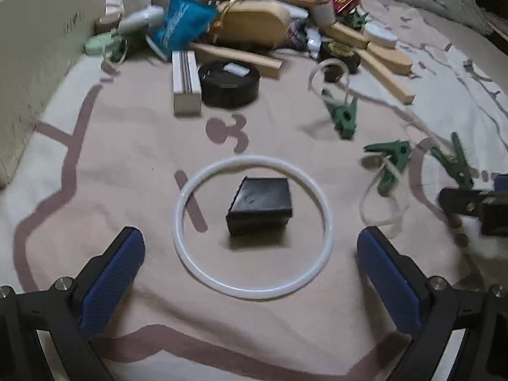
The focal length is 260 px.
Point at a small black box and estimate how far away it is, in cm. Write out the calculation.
Position in the image: (259, 205)
Edge pixels: (229, 209), (291, 198)
Size in the image = √((291 − 229)² + (209 − 198)²) = 63 px
Physical size ≈ 2.8 cm
Distance from the camera = focal length × physical size ÷ size in the image = 260 × 2.8 ÷ 63 = 11.6 cm
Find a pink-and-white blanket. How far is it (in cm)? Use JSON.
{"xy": [126, 162], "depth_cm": 14.4}
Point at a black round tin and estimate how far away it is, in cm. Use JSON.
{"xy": [229, 83], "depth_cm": 17.8}
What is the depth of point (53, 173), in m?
0.131
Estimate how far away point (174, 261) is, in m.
0.110
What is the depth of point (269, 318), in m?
0.095
